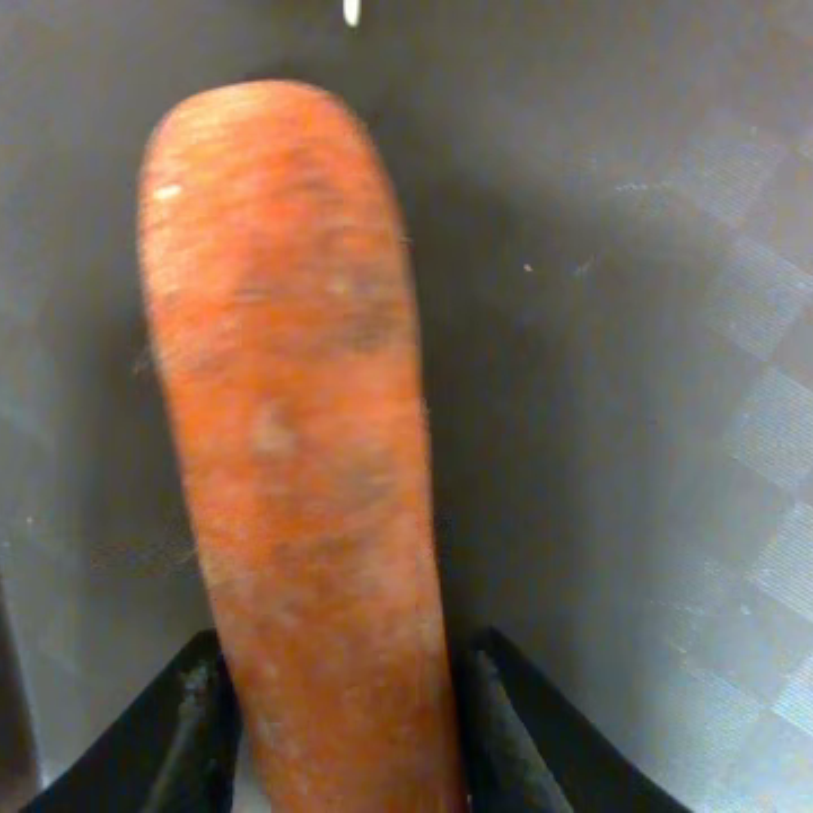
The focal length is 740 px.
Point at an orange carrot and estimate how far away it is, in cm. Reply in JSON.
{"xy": [276, 258], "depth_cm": 7.9}
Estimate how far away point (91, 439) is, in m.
0.103
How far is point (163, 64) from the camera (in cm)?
10.1
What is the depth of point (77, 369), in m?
0.103
